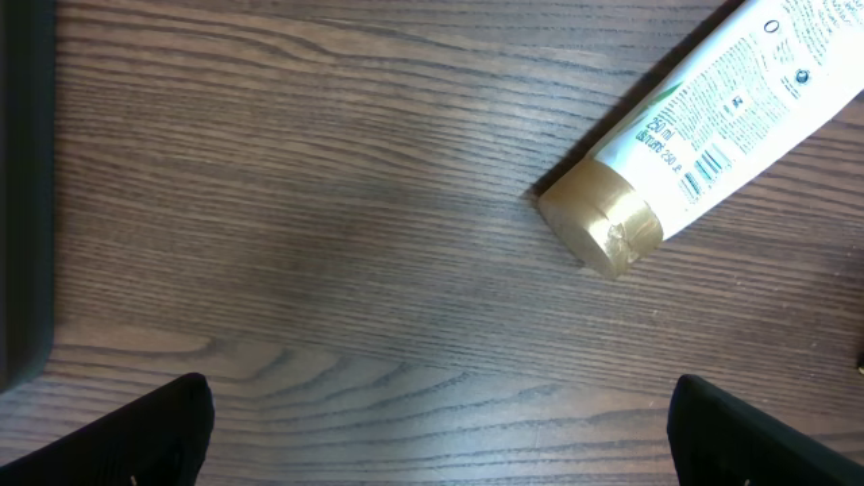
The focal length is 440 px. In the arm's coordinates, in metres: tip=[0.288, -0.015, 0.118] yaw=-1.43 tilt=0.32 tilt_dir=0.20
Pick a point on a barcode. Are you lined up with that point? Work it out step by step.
Barcode: at (712, 164)
Where the gripper would land: (437, 276)
Error right in the picture ≈ 0.108 m
Error up in the picture ≈ 0.055 m
Picture right, in the arm's axes = (cos(yaw), sin(yaw)) = (cos(-1.43), sin(-1.43)) = (0.140, -0.990)
Picture up, in the arm's axes = (-sin(yaw), cos(yaw)) = (0.990, 0.140)
Move = error right × picture right + error up × picture up = 0.108 × (0.140, -0.990) + 0.055 × (0.990, 0.140) = (0.070, -0.099) m
Target = tip + move = (0.288, -0.015) + (0.070, -0.099) = (0.358, -0.114) m
Distance to move = √(0.070² + (-0.099)²) = 0.121 m
Lined up (within 0.02 m)? 0.121 ≥ 0.02, so no
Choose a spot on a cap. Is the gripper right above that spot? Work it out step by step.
Cap: at (604, 222)
Where the gripper would land: (437, 276)
Error right in the picture ≈ 0.065 m
Error up in the picture ≈ 0.032 m
Picture right, in the arm's axes = (cos(yaw), sin(yaw)) = (cos(-1.43), sin(-1.43)) = (0.140, -0.990)
Picture up, in the arm's axes = (-sin(yaw), cos(yaw)) = (0.990, 0.140)
Move = error right × picture right + error up × picture up = 0.065 × (0.140, -0.990) + 0.032 × (0.990, 0.140) = (0.041, -0.060) m
Target = tip + move = (0.288, -0.015) + (0.041, -0.060) = (0.329, -0.075) m
Distance to move = √(0.041² + (-0.060)²) = 0.073 m
Lined up (within 0.02 m)? 0.073 ≥ 0.02, so no
